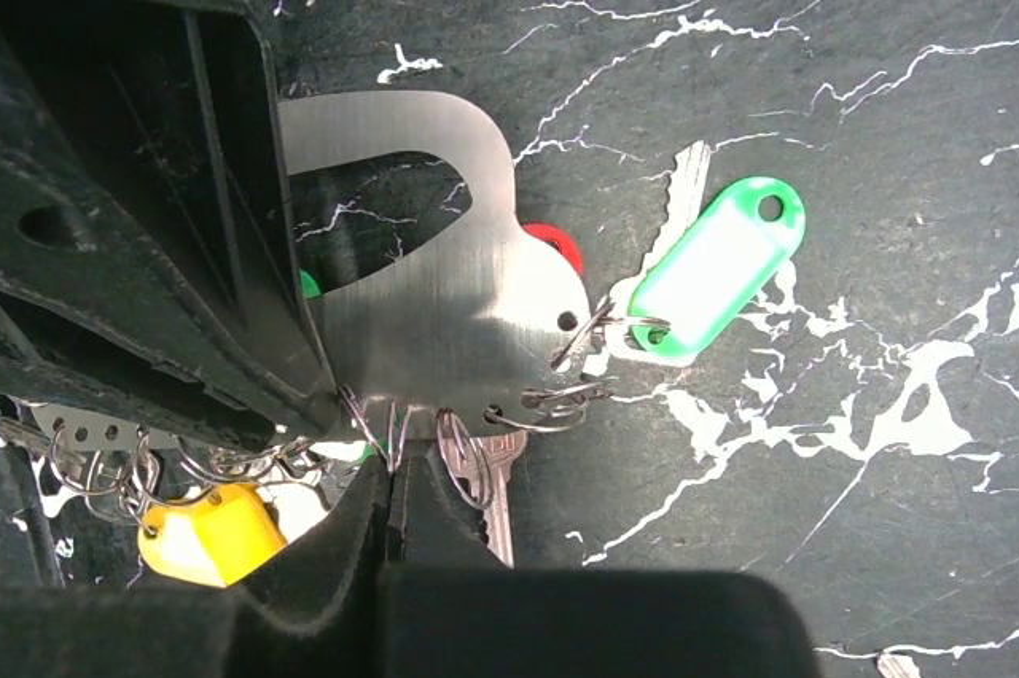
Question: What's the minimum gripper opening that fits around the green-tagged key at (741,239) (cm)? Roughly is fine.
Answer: 2 centimetres

